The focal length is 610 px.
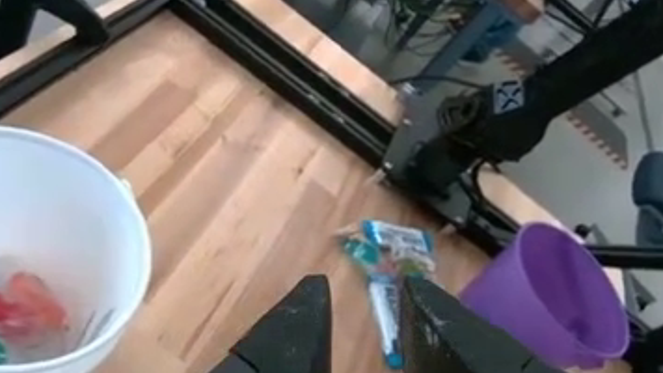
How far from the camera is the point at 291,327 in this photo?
3.20 inches

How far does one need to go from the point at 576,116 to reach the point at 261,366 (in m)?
3.871

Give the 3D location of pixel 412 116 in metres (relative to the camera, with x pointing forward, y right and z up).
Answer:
(0.796, 0.105, 0.091)

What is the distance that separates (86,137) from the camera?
51.8 cm

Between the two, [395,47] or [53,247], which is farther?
[395,47]

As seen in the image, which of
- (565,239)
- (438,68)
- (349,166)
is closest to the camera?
(565,239)

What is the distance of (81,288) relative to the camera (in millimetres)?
387

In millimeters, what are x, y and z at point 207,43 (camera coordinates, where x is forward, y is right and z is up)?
(695, -143, 164)

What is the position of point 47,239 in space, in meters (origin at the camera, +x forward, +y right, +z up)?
(0.387, -0.186, -0.035)

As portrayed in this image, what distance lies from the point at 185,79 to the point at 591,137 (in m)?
3.385

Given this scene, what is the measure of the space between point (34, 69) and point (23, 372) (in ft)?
1.044

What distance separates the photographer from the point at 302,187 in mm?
635

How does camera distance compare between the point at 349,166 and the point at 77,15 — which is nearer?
the point at 77,15

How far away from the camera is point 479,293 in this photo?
61.0 centimetres

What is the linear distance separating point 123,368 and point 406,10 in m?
2.742

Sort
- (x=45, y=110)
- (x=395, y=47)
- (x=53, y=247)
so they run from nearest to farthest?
(x=53, y=247) < (x=45, y=110) < (x=395, y=47)

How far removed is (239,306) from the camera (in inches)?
19.67

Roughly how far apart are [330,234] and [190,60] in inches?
9.62

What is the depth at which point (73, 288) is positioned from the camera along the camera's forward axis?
0.389m

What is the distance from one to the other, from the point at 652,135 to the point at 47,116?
14.037ft

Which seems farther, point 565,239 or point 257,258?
point 565,239

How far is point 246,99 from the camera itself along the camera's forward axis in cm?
67.3

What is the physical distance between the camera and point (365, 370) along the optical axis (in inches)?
20.97
